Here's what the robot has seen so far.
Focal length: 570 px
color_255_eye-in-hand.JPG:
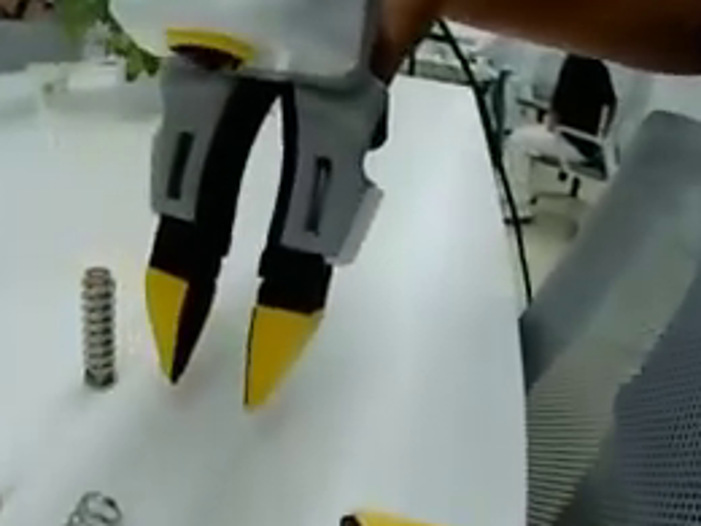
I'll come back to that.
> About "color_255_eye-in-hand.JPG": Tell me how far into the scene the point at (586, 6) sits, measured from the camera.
I'd estimate 0.252 m.
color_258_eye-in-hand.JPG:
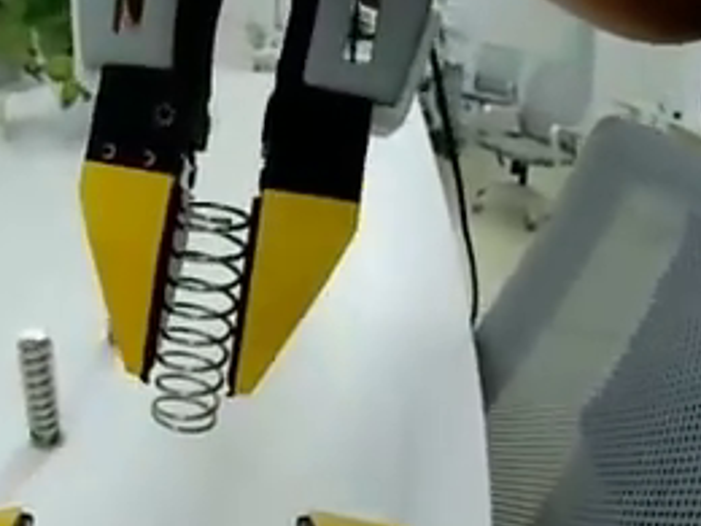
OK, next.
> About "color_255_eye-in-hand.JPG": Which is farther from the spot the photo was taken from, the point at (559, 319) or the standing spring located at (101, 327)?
The point at (559, 319), it's more distant.
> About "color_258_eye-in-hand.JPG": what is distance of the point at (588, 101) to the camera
About 4.336 m from the camera.
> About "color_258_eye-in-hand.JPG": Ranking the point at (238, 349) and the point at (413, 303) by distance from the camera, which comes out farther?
Probably the point at (413, 303).
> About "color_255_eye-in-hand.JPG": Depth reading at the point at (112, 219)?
The depth is 0.427 m.
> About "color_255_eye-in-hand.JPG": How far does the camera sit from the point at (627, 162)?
0.339 m or so.
